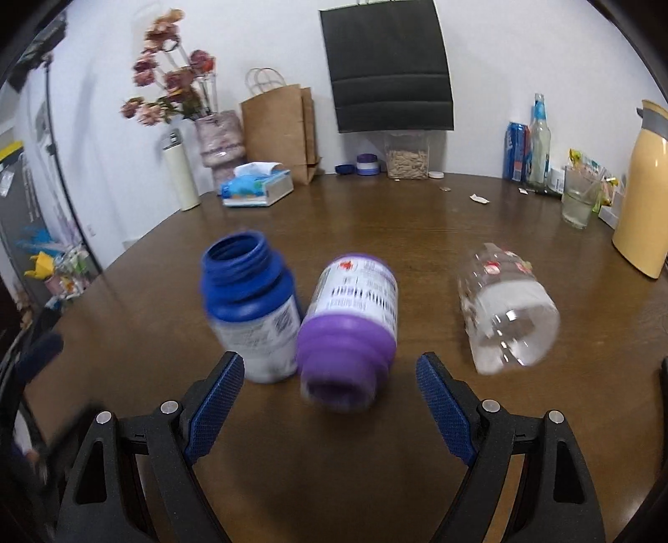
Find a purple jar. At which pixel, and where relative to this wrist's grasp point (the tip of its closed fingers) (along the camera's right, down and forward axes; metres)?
(351, 329), offset (0.011, -0.011, 0.008)

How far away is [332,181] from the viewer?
1.905 feet

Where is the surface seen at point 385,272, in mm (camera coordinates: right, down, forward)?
(39, -7, 178)

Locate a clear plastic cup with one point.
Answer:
(506,308)

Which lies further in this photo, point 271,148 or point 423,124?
point 271,148

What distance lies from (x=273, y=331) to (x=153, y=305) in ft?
0.77

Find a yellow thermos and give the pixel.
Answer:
(643, 193)

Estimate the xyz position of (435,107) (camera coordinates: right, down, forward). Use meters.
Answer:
(0.207, -0.342, 0.384)

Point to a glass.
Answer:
(579, 203)

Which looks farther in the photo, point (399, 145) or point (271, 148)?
point (271, 148)

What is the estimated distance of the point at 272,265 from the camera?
149 millimetres

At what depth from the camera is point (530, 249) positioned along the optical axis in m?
0.27

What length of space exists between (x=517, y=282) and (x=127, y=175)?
4.134 feet

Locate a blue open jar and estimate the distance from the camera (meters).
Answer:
(251, 308), 0.140 meters

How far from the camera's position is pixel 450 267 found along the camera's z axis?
25.9 centimetres

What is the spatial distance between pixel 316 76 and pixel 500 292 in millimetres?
643

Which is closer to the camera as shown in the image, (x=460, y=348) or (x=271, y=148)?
(x=460, y=348)

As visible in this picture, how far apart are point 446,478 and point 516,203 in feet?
1.66

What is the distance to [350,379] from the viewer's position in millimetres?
123

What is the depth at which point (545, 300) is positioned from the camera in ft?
0.38

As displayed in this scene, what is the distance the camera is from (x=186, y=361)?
0.20 meters

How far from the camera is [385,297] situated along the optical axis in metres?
0.16
